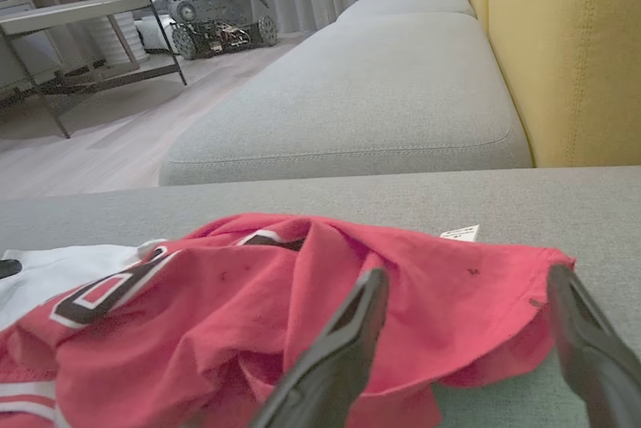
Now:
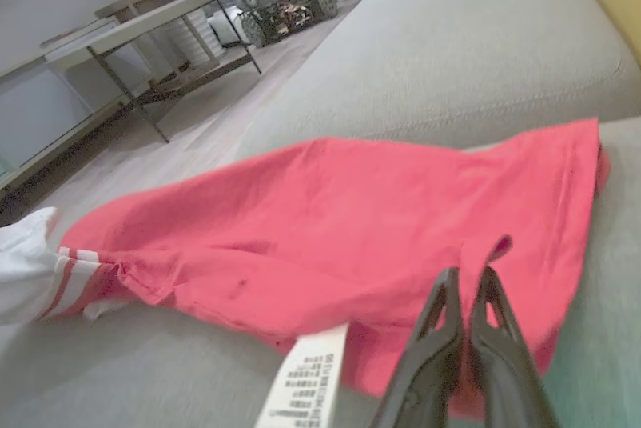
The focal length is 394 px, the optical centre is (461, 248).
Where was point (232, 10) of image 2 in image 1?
[165, 18]
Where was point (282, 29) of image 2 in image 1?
[216, 46]
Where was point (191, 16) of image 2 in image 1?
[118, 16]
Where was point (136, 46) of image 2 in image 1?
[49, 34]
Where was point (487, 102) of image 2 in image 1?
[404, 143]
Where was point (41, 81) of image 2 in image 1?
out of view
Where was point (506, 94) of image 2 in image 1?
[420, 140]
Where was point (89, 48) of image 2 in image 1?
out of view
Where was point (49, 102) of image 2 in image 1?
out of view
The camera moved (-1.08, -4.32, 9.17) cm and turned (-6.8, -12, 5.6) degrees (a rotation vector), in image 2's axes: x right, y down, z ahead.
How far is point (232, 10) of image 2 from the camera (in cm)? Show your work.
Match in image 1: (165, 18)
Lens distortion: too large to triangulate
Depth ≈ 284.1 cm
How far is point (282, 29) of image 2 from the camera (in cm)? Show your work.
Match in image 1: (216, 46)
Lens distortion: small
Without the rotation = (216, 46) rotated by (6.8, 12, -5.6) degrees = (288, 29)
Parallax in x = 288 - 282 = 6 px, too small to triangulate
Depth ≈ 277.3 cm
